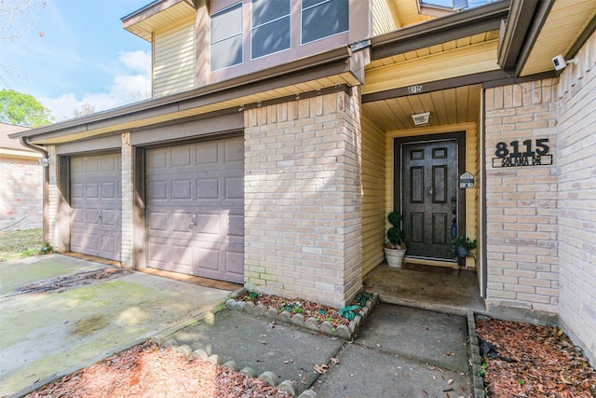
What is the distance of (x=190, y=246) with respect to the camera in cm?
470

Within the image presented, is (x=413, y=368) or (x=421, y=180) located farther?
(x=421, y=180)

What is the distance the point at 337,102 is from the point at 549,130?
81.9 inches

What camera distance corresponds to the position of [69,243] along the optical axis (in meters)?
6.60

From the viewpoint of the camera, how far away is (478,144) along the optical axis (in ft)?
13.0

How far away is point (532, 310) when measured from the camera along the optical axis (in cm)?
275

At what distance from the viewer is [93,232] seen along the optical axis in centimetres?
611

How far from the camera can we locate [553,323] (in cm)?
265

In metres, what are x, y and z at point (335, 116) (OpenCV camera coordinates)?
(0.42, -0.92, 3.14)

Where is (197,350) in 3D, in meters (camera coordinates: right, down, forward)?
(-0.84, 1.27, 2.34)

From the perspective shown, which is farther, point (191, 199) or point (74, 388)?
point (191, 199)

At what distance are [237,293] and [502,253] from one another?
3.07 m

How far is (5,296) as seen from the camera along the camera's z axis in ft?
12.3

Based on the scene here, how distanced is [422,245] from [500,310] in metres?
2.20

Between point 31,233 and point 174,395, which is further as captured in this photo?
point 31,233

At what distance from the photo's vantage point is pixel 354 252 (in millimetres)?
3402

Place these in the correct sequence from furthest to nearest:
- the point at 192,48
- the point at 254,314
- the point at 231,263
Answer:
1. the point at 192,48
2. the point at 231,263
3. the point at 254,314

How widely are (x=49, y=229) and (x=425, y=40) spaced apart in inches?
325

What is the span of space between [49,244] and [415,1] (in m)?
9.61

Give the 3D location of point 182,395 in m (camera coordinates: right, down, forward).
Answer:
(-0.77, 1.31, 1.86)

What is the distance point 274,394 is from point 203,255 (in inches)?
121

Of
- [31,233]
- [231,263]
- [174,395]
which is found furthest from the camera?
[31,233]

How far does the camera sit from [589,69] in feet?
6.84
